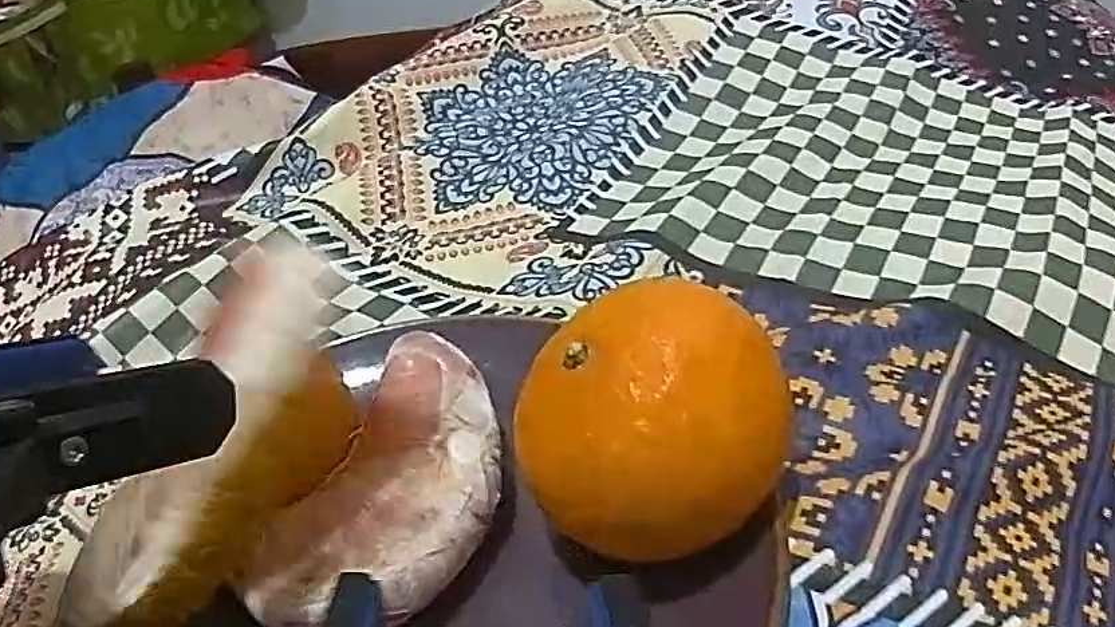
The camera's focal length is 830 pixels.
Input: camera frame: the location of the peeled pomelo segment located at (408,508) relative to the large round orange located at (653,411), as left/right, up/down, forward/back distances? A rough figure will do.
Output: 5 cm left, 2 cm down, 3 cm forward
Input: Do you think the large round orange located at (653,411) is too wide for the gripper fingers if they open to 10 cm? (yes/no)
Output: No
